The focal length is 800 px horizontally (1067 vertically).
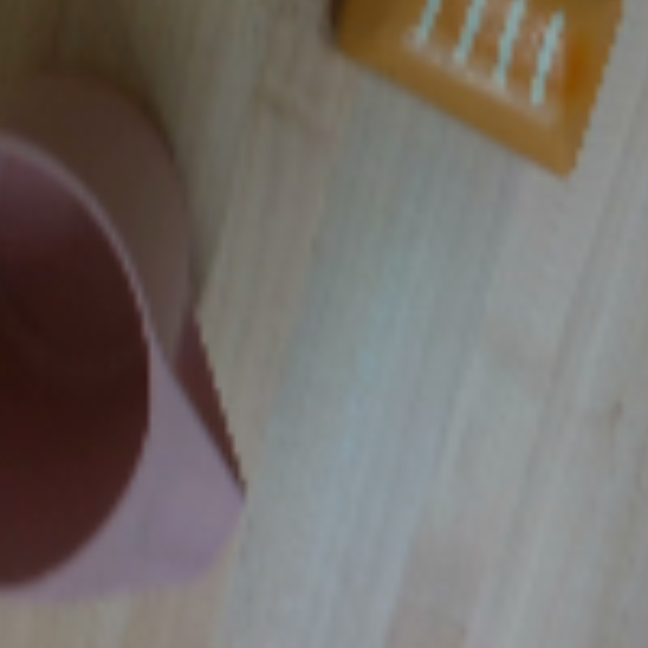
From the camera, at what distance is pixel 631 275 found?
0.266 meters

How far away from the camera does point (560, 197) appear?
0.850 feet

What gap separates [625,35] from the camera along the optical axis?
0.820ft

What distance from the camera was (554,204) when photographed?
0.259 meters

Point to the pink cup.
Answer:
[74,379]

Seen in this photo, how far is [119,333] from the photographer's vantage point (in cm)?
26.2

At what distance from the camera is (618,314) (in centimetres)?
26.8

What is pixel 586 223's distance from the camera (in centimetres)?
26.1

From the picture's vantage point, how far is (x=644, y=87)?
9.97 inches

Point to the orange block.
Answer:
(482,22)
